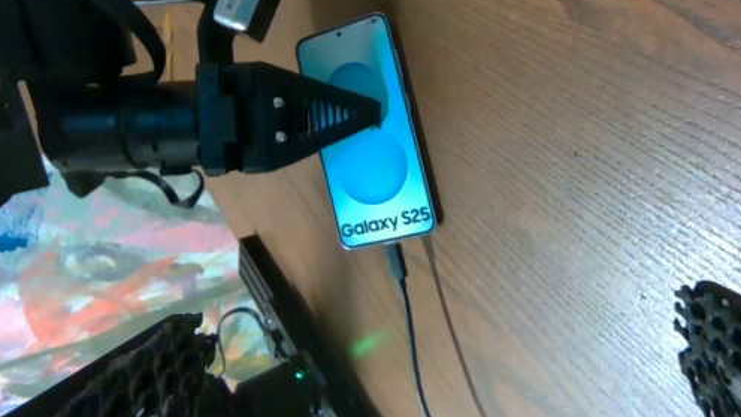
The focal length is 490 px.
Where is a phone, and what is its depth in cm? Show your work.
Location: (374, 168)
Opposite edges: (341, 27), (392, 241)
Apparent size = √((392 − 341)² + (241 − 27)²) = 220 px
Actual size ≈ 14.4 cm
Depth = focal length × actual size ÷ apparent size = 490 × 14.4 ÷ 220 = 32.1 cm
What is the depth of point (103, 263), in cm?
92.3
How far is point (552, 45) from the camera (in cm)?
22.4
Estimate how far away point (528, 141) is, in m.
0.245
